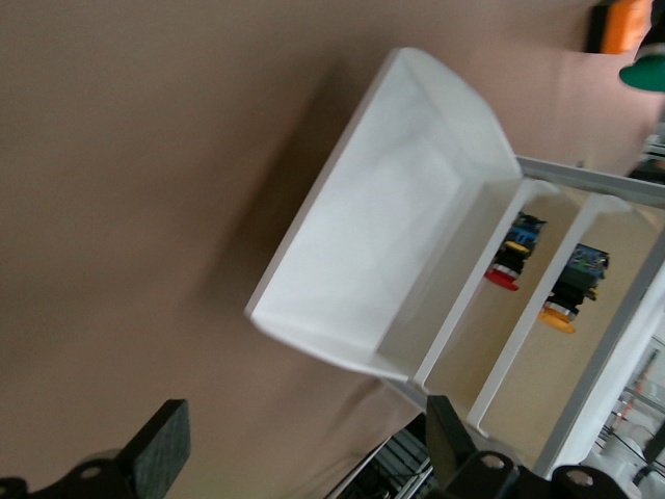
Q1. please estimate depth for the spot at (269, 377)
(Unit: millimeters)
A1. 492 mm

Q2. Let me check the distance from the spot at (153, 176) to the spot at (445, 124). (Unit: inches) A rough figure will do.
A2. 11 in

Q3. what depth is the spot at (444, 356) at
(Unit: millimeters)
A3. 417 mm

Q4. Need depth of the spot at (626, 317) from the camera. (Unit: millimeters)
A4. 326 mm

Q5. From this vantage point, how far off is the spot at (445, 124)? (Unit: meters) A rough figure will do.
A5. 0.39 m

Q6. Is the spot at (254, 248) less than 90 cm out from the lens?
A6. yes

